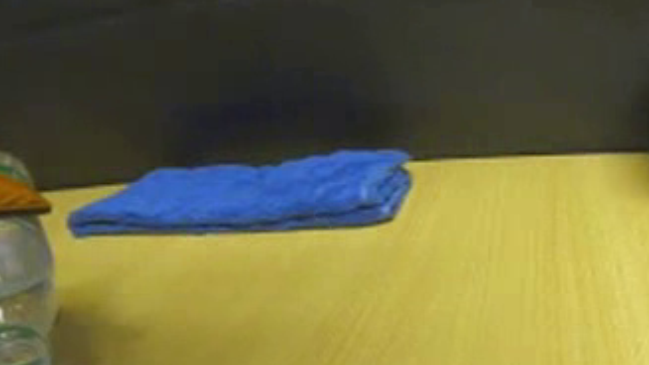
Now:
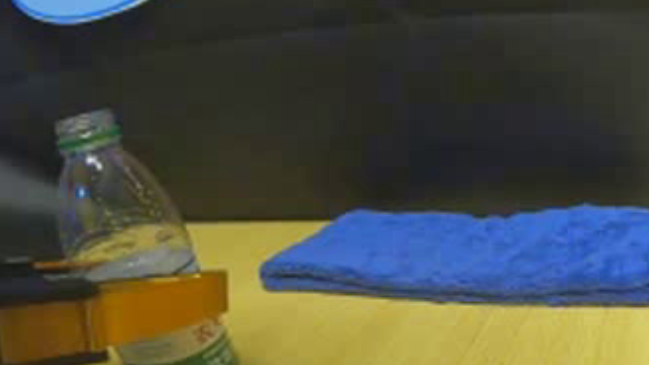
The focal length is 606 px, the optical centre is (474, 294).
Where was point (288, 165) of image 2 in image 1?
[105, 137]
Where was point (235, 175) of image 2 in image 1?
[67, 150]
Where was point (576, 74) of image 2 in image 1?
[317, 38]
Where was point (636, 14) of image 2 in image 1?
out of view
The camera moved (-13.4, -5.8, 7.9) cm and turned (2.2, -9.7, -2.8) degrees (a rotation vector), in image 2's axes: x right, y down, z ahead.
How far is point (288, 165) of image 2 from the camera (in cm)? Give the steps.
In image 1: (105, 137)
Lens distortion: too large to triangulate
Depth ~ 59.3 cm
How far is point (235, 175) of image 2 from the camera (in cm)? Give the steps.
In image 1: (67, 150)
Lens distortion: too large to triangulate
Depth ~ 61.2 cm
